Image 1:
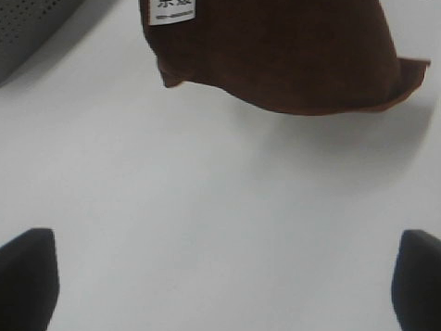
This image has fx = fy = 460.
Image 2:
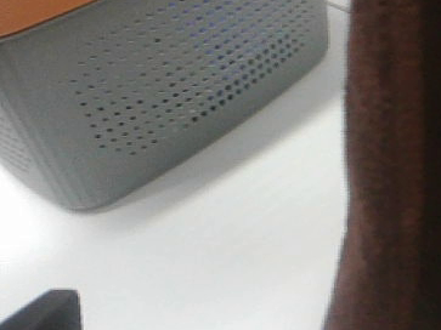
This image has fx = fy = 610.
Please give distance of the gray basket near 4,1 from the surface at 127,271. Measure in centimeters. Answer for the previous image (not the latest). 31.2
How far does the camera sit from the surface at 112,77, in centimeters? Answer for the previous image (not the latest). 52.5
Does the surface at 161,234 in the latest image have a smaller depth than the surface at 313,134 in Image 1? yes
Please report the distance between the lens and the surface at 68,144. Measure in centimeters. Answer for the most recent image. 39.6
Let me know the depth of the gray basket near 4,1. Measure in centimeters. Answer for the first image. 48.4
